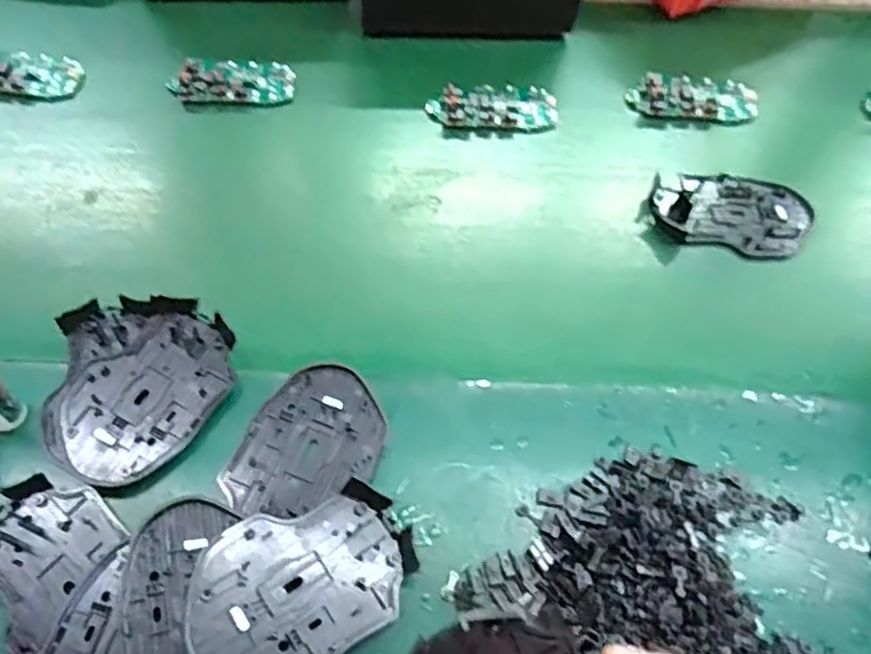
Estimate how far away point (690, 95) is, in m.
0.514
